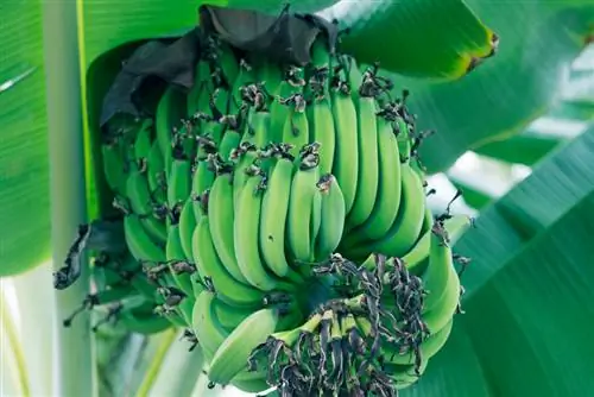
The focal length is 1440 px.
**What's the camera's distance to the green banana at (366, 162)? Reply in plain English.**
The distance from the camera to the green banana at (366, 162) is 1.59 m.

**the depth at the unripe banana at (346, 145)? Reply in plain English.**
The estimated depth of the unripe banana at (346, 145) from the camera is 1.60 m.

